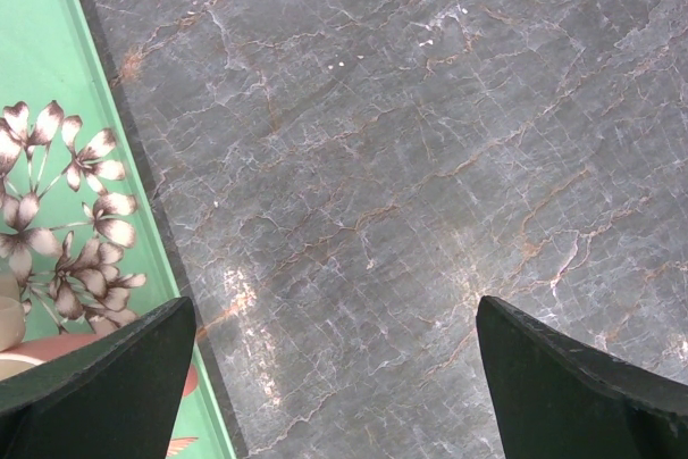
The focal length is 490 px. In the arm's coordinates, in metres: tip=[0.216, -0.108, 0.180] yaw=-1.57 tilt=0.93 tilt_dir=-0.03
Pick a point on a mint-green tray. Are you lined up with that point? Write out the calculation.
Mint-green tray: pixel (24, 52)
Spot straight below the gripper: (329, 288)
Gap right in the picture ~ -0.192 m
Gap up in the picture ~ 0.149 m
Picture right, in the arm's axes = (cos(yaw), sin(yaw)) = (cos(-1.57), sin(-1.57)) = (0.001, -1.000)
Picture up, in the arm's axes = (-sin(yaw), cos(yaw)) = (1.000, 0.001)
Move = gap right * picture right + gap up * picture up = -0.192 * (0.001, -1.000) + 0.149 * (1.000, 0.001) = (0.149, 0.192) m
New position = tip + move = (0.216, -0.108) + (0.149, 0.192) = (0.365, 0.084) m
Length of the move = sqrt(0.149**2 + 0.192**2) = 0.243 m
Lined up (within 0.02 m)? 0.243 >= 0.02, so no
